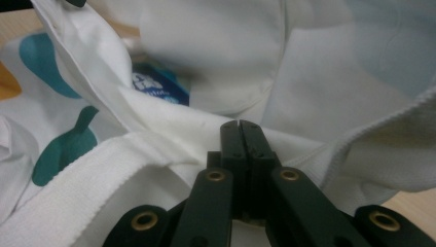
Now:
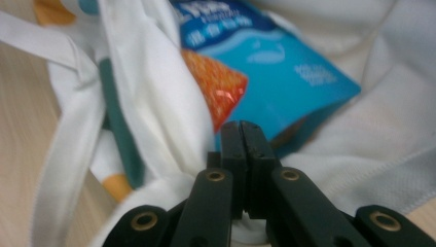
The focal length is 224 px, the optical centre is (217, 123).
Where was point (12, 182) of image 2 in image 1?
out of view
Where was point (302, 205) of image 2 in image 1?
on the gripper
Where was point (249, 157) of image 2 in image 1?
on the gripper
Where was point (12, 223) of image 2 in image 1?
out of view
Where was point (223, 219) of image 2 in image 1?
on the gripper
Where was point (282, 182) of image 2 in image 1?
on the gripper
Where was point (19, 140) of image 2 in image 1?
out of view
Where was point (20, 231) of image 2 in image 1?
out of view
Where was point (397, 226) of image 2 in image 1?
on the gripper
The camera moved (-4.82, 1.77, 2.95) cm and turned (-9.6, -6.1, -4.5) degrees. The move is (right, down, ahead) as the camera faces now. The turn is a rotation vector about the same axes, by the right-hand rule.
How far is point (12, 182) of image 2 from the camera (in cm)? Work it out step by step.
Match in image 1: out of view, so can't triangulate
Depth by eye ≈ 18.8 cm
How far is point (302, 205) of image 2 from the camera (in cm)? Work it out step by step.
Match in image 1: it moves with the camera, so can't triangulate
Depth by eye ≈ 5.6 cm
